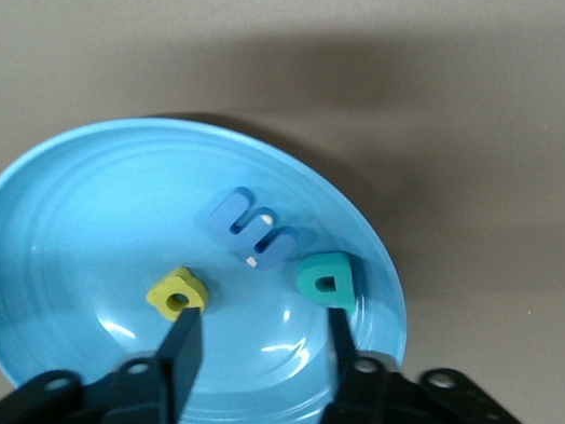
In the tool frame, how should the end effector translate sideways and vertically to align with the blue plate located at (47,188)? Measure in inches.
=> 3.7 in to the left, 2.1 in up
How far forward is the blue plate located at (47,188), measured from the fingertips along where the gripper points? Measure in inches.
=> 0.7 in
